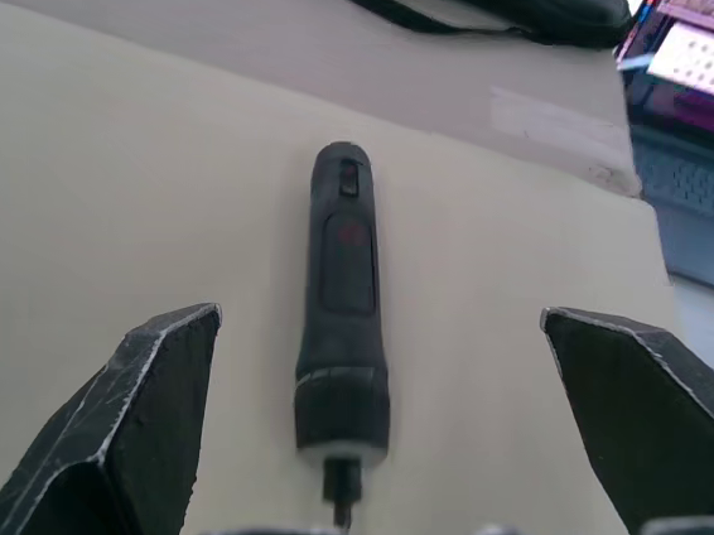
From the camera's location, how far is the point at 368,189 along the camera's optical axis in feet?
0.806

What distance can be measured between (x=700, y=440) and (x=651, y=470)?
0.44 inches

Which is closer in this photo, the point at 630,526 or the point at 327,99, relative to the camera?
the point at 630,526

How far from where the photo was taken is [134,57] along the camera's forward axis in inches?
12.51

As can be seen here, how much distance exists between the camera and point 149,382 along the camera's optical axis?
6.8 cm

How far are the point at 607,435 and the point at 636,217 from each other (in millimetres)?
296

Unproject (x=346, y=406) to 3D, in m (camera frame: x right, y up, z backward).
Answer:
(-0.003, -0.046, -0.166)

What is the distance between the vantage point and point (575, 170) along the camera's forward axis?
0.347 meters

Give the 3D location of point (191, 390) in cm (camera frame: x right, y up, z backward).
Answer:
(-2.8, -2.1, -8.5)

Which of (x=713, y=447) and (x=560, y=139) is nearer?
(x=713, y=447)

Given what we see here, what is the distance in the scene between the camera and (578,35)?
452 mm

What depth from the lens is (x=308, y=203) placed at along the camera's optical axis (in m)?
0.271

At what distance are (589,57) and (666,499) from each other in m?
0.474

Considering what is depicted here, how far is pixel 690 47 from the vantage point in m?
0.709

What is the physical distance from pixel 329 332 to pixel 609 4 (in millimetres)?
437

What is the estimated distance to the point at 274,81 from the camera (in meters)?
0.333

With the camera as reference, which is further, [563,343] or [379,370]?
[379,370]
